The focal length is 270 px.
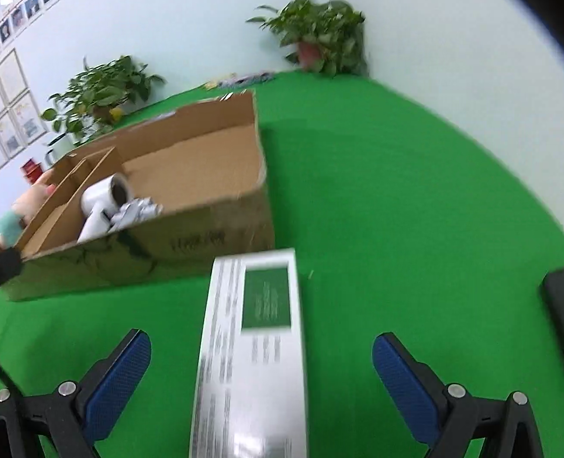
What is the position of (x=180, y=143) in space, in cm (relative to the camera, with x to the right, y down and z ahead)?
(-18.9, -16.8, 46.3)

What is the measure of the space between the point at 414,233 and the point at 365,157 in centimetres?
15.5

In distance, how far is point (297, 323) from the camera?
157mm

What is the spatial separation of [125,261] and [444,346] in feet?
0.871

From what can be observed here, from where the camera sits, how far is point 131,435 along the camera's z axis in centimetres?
12.2

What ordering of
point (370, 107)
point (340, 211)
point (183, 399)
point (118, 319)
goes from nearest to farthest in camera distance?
point (183, 399) → point (118, 319) → point (340, 211) → point (370, 107)

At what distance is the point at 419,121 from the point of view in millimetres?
458

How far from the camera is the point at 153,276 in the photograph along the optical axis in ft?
0.717

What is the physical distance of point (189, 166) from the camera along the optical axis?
38.1 cm

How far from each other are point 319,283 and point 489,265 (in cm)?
17.1

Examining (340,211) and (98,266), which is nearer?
(98,266)

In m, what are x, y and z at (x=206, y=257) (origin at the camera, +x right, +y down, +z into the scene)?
(-0.060, 0.022, 0.207)

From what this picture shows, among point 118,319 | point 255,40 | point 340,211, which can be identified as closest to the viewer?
point 118,319

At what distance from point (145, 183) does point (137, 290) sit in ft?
0.697

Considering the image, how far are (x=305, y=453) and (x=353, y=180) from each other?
0.282 m

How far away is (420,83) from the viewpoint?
530 millimetres

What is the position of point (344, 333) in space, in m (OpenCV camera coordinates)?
(0.045, 0.072, 0.174)

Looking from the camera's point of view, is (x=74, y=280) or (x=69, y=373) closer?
(x=69, y=373)

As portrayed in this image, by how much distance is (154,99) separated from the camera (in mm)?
1045

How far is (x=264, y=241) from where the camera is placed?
20.9 centimetres

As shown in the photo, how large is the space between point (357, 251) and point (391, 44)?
2.332ft

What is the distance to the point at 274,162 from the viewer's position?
36.5cm
